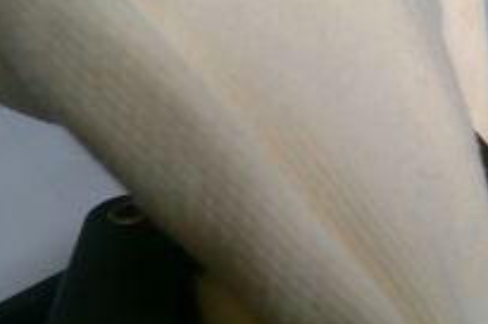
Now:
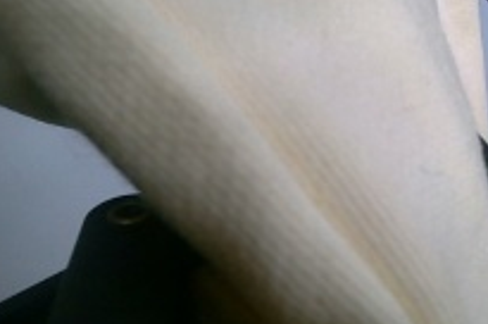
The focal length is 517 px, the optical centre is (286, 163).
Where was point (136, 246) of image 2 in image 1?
on the gripper
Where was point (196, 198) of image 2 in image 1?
moved
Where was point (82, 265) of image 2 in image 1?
on the gripper
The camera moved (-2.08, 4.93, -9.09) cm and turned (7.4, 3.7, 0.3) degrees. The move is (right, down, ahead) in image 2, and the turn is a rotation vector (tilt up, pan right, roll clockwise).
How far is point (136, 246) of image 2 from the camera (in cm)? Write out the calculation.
Same point in image 1: it moves with the camera, so can't triangulate
Depth ≈ 7.6 cm
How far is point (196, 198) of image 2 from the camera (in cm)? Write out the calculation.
Same point in image 1: it moved, so can't triangulate
Depth ≈ 5.9 cm
